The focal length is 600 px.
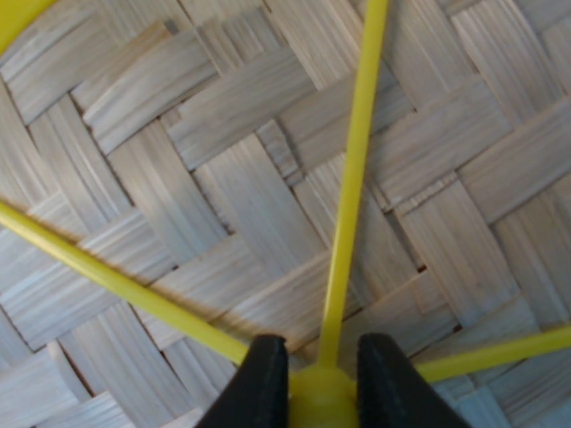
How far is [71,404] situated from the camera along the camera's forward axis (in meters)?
0.129

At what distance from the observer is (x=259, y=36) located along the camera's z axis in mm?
121

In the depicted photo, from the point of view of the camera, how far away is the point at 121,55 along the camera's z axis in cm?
12.5

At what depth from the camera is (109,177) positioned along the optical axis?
0.127 m

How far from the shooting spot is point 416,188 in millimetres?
123

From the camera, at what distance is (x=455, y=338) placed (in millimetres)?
122

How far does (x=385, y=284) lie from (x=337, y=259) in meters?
0.011

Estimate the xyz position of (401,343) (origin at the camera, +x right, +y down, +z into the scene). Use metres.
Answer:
(0.023, 0.026, 0.121)

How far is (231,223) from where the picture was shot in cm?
12.1

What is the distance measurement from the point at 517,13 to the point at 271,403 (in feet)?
0.291

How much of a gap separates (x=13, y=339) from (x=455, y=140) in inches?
4.05

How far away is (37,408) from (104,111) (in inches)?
2.57

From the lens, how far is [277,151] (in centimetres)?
12.3

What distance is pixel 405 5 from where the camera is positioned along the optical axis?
11.6 centimetres

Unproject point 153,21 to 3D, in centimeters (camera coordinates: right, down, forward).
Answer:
(-2.6, -3.8, 12.2)

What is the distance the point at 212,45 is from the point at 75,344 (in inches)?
2.67

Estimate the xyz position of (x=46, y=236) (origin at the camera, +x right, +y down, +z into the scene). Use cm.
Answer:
(-5.0, 0.5, 12.9)

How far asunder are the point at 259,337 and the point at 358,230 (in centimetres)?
2.9
